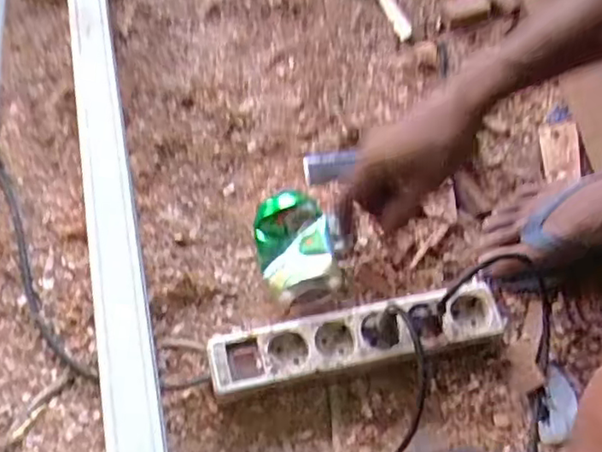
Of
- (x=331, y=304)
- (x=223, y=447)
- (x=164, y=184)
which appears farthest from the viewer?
(x=164, y=184)

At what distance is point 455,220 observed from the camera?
2.260 ft

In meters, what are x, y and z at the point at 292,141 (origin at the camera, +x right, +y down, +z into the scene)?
(-0.010, -0.099, 0.747)

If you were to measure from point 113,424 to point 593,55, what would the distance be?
1.503 ft

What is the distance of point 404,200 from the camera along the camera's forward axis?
0.497m

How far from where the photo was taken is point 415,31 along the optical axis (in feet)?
2.692

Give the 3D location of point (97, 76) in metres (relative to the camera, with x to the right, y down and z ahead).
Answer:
(-0.229, -0.168, 0.707)

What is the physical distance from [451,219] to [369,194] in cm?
22.5

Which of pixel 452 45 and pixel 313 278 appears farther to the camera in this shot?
pixel 452 45

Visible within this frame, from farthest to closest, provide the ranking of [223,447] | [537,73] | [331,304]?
[331,304]
[223,447]
[537,73]

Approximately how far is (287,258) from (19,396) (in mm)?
283

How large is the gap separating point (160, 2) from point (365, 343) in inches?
20.83

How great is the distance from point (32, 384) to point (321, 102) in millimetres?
441

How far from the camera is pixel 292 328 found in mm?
596

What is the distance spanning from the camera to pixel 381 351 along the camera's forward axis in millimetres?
591

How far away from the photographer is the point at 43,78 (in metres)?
0.775

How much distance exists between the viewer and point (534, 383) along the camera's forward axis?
2.032 feet

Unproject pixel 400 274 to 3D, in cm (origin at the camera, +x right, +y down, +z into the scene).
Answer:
(10.1, 5.0, 66.1)

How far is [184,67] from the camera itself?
2.621ft

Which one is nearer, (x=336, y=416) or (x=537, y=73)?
(x=537, y=73)

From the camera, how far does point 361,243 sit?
26.12 inches

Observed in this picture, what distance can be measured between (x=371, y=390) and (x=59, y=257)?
0.344 m
